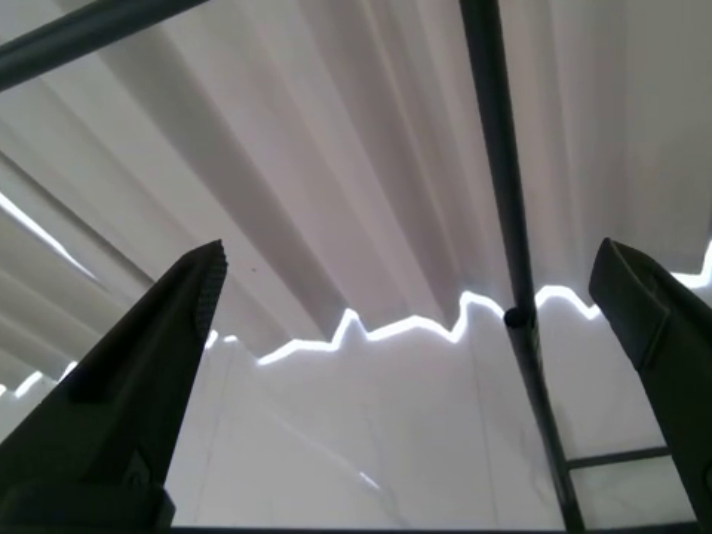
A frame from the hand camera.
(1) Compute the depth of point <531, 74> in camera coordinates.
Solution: Close to 859 mm.
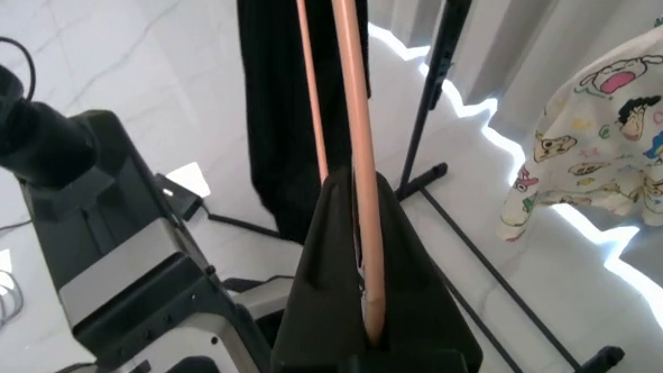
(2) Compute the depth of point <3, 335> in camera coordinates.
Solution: Close to 1058 mm.
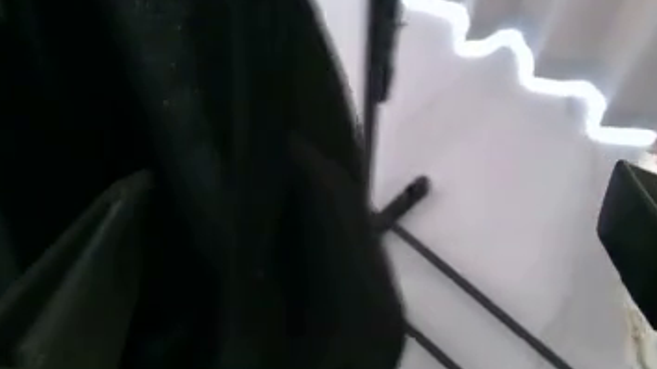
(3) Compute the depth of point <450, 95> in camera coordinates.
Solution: Close to 1420 mm.
